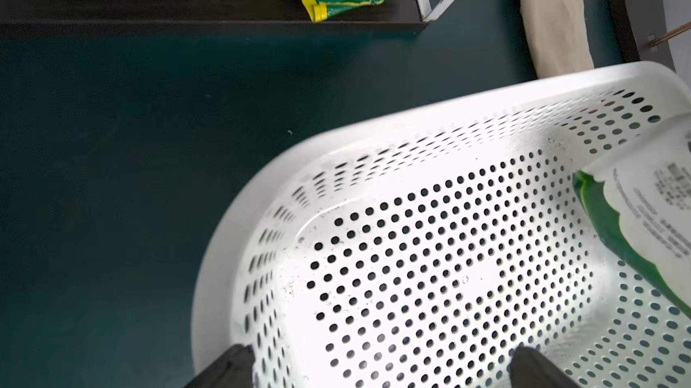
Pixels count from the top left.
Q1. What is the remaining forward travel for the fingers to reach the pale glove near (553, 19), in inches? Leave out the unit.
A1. 11.7

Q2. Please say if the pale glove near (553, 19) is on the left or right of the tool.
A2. right

